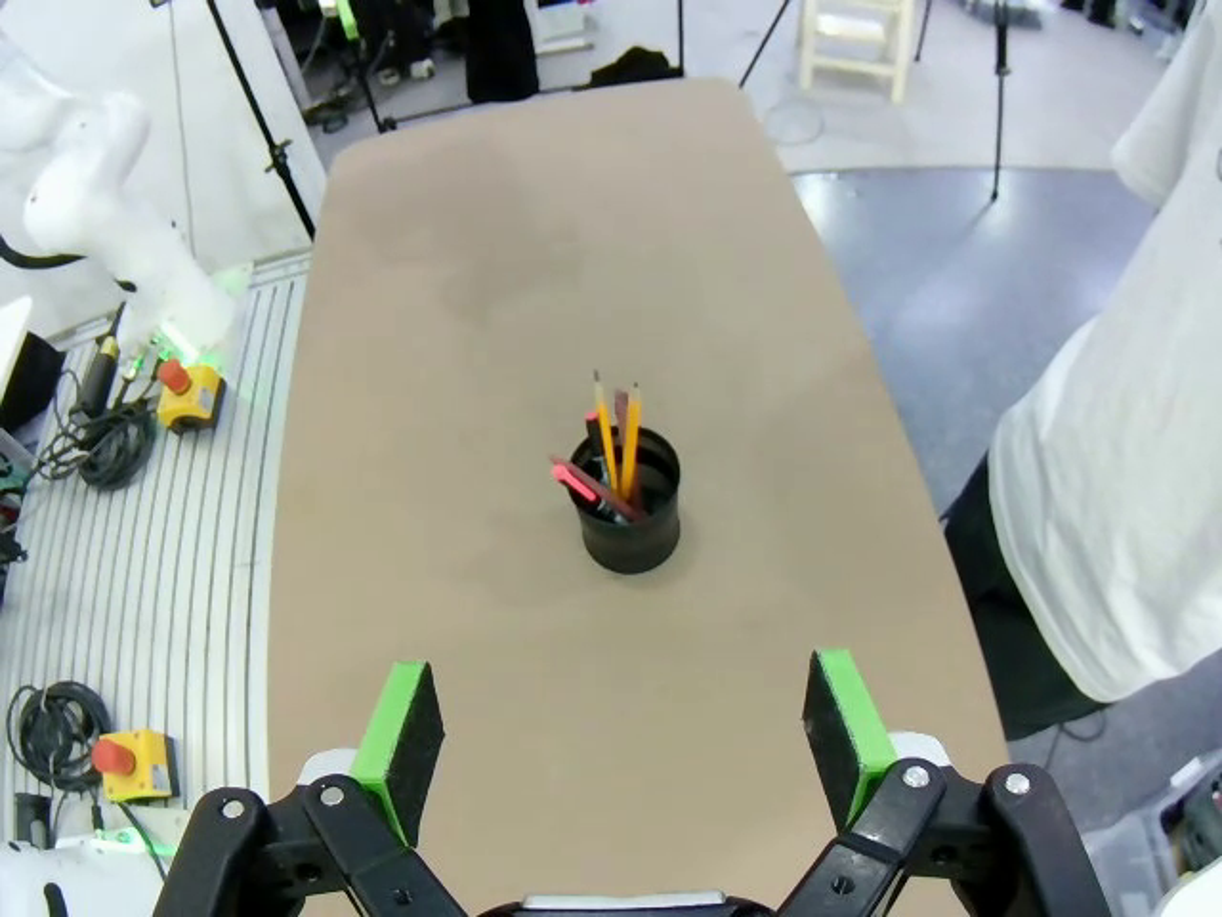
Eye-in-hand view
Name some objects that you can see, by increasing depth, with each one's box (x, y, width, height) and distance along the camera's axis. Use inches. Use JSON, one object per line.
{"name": "yellow pencil", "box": [621, 384, 21, 117], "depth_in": 19.8}
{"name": "black pencil cup", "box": [571, 428, 109, 147], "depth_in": 20.4}
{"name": "yellow emergency stop box", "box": [92, 730, 86, 72], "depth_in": 22.7}
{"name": "yellow emergency stop box", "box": [157, 361, 68, 73], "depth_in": 31.9}
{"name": "black tripod", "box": [151, 0, 164, 241], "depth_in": 42.4}

